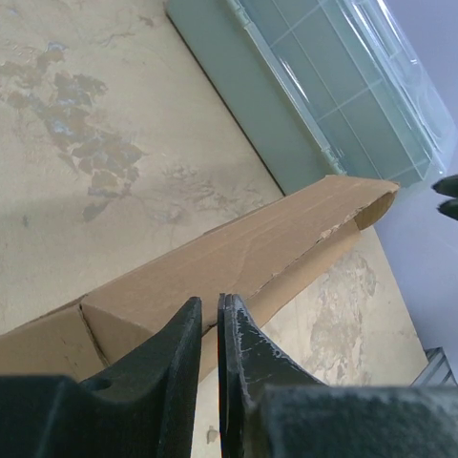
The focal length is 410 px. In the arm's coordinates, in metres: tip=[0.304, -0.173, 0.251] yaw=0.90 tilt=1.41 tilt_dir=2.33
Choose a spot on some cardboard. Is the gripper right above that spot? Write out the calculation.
Cardboard: at (257, 258)
Where the gripper would land: (20, 383)
Gap right in the picture ≈ 0.033 m
Gap up in the picture ≈ 0.031 m
Picture right, in the arm's axes = (cos(yaw), sin(yaw)) = (cos(0.90), sin(0.90)) = (0.622, 0.783)
Picture up, in the arm's axes = (-sin(yaw), cos(yaw)) = (-0.783, 0.622)
Move = gap right × picture right + gap up × picture up = 0.033 × (0.622, 0.783) + 0.031 × (-0.783, 0.622) = (-0.004, 0.045) m
New position = tip + move = (0.304, -0.173) + (-0.004, 0.045) = (0.300, -0.128) m
Distance to move = √((-0.004)² + 0.045²) = 0.045 m
Lined up (within 0.02 m)? 0.045 ≥ 0.02, so no
